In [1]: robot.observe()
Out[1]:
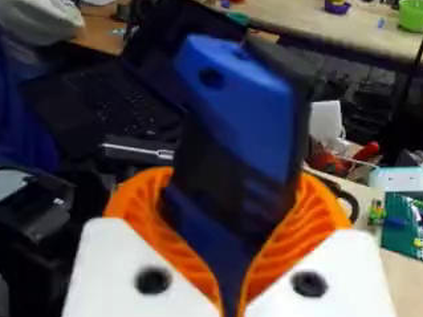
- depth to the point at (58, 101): 0.97 metres
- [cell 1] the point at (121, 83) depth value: 1.08 metres
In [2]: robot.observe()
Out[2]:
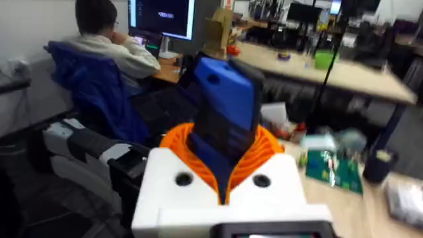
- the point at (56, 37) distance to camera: 2.01 metres
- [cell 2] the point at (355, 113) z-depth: 2.33 metres
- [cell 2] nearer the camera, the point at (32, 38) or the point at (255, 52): the point at (32, 38)
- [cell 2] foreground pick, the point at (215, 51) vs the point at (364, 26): the point at (215, 51)
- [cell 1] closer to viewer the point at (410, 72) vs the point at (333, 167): the point at (333, 167)
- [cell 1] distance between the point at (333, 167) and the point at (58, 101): 0.59 metres
